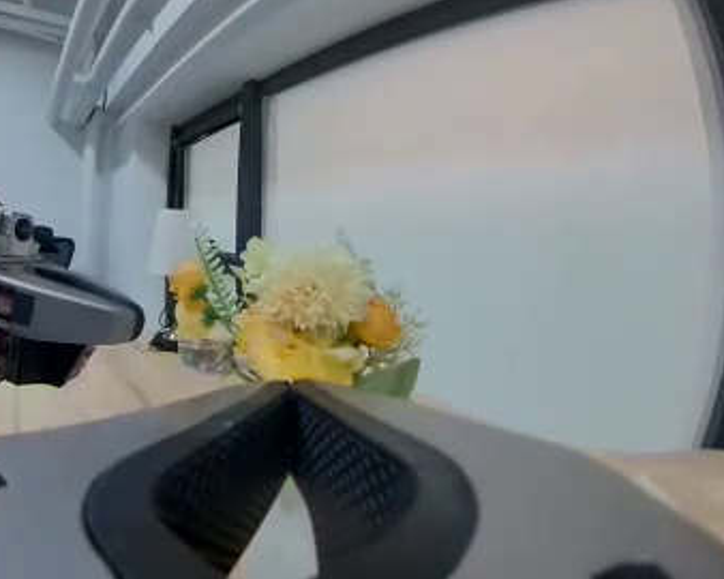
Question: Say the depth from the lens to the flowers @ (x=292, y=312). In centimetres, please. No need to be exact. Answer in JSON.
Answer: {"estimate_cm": 16}

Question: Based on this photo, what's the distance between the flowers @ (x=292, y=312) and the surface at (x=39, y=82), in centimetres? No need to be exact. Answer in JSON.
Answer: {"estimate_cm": 307}

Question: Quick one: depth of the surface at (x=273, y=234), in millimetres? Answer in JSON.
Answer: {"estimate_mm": 1314}

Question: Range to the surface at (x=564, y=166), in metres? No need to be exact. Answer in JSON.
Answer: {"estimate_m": 0.72}

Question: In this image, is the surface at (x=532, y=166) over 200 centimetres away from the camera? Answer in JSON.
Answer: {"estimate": false}

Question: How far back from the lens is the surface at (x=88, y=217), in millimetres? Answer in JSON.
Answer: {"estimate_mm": 1820}

